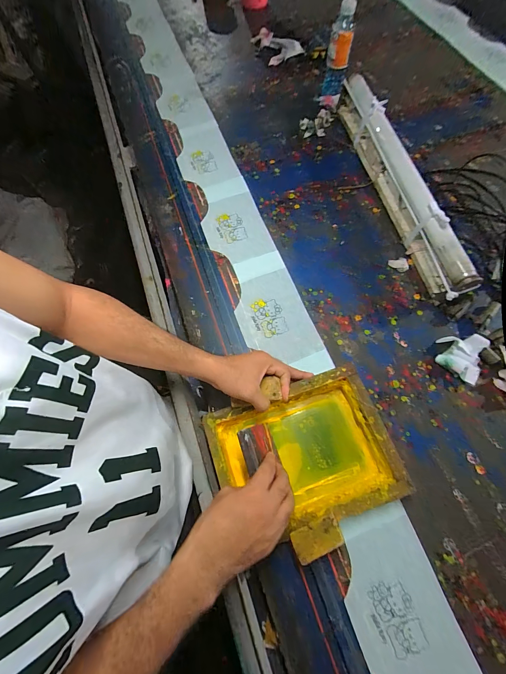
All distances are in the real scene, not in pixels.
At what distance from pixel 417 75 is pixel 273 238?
87.1cm

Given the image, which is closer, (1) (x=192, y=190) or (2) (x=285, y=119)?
(1) (x=192, y=190)

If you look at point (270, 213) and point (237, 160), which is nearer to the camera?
point (270, 213)

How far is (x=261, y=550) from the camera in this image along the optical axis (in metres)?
0.314

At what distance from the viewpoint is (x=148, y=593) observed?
11.07 inches

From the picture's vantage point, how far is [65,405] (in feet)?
0.794

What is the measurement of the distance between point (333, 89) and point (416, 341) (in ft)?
2.429

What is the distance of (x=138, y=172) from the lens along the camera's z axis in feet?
2.526

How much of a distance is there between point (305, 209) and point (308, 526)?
626 mm

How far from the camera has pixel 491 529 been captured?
1.380ft

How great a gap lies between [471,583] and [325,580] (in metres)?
0.209

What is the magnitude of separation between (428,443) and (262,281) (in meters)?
0.418

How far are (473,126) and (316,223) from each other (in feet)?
1.826

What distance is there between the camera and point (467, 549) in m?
0.413

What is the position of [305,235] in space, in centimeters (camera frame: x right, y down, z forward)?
(11.8, -23.0, 62.7)

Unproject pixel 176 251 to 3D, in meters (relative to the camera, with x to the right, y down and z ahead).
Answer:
(-0.172, -0.194, 0.627)

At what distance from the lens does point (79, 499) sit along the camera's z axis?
230mm

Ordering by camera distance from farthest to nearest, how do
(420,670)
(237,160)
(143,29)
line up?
1. (143,29)
2. (237,160)
3. (420,670)

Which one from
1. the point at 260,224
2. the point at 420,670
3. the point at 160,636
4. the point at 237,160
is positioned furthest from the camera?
the point at 237,160

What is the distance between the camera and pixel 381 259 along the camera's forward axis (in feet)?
1.940

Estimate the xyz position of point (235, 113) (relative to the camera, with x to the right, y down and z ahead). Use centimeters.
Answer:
(-5.0, -64.7, 80.2)

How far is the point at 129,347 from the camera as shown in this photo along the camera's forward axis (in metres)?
0.405

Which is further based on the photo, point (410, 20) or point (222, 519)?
point (410, 20)
